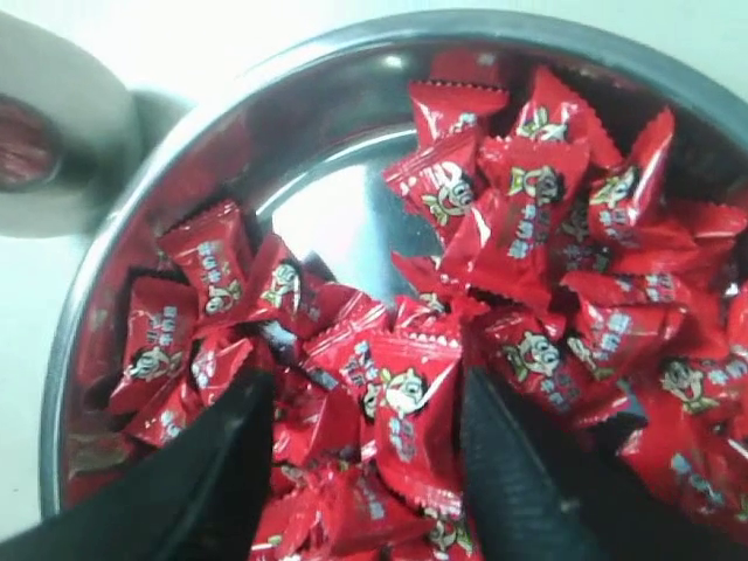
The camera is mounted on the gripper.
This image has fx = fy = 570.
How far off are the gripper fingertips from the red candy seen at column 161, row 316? Roughly 10.3 cm.
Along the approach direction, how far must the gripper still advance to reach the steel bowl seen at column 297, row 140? Roughly 9.0 cm.
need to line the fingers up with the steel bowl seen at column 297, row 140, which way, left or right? Left.
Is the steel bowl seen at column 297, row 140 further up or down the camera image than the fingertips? Up.
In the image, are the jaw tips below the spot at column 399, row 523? No.
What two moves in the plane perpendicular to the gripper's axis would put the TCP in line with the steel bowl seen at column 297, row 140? 2.3 cm to the left, 4.1 cm up.
